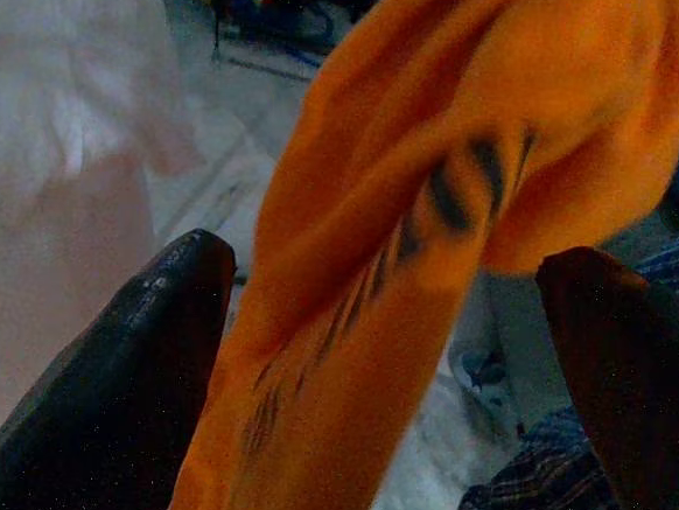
(1) How far into the scene is the orange garment seen at column 435, row 176, counting from the camera?
A. 83 mm
B. 135 mm
Solution: A
(2) Can you measure the point at column 608, row 258 to the point at column 188, row 404?
A. 80 mm
B. 41 mm
C. 21 mm
Solution: A
(3) How far is the point at column 188, row 404 from me, looking through this camera?
A. 47 mm
B. 78 mm
C. 130 mm
D. 216 mm
Solution: B
(4) distance from camera to the point at column 399, row 308?
A. 78 mm
B. 189 mm
C. 121 mm
Solution: A
